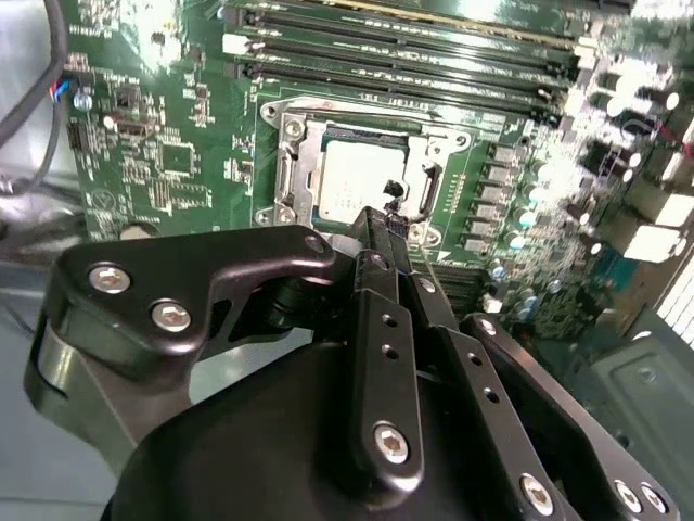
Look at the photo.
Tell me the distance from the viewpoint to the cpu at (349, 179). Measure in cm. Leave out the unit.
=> 21.4
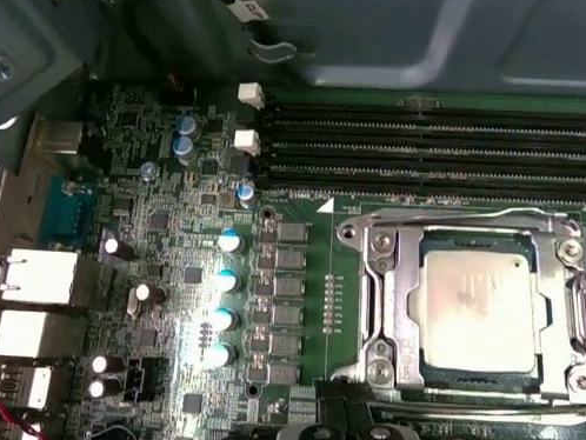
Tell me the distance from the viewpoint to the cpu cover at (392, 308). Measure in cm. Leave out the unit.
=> 16.6
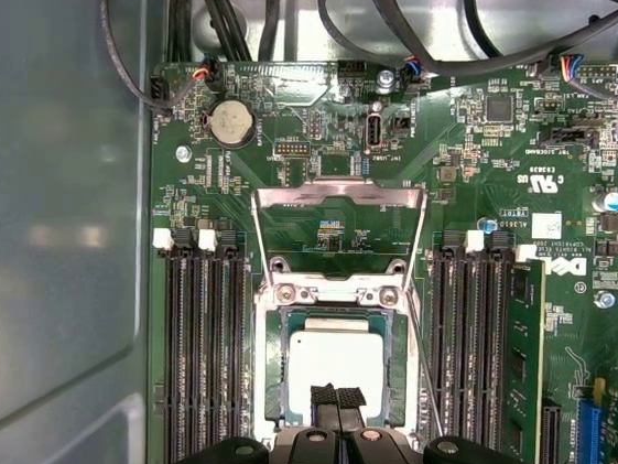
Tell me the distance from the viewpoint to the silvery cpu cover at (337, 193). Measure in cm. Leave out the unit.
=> 19.8
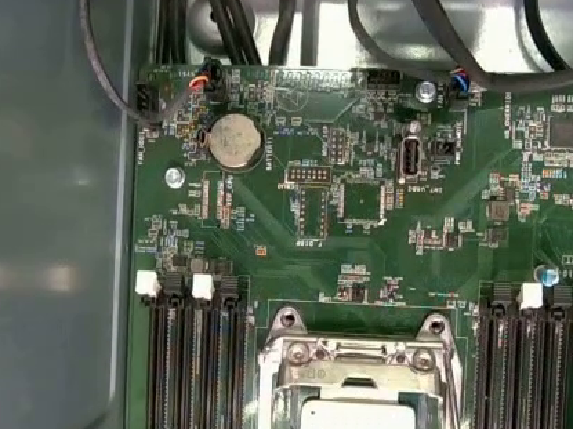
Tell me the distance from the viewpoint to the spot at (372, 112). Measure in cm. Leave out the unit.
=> 20.8
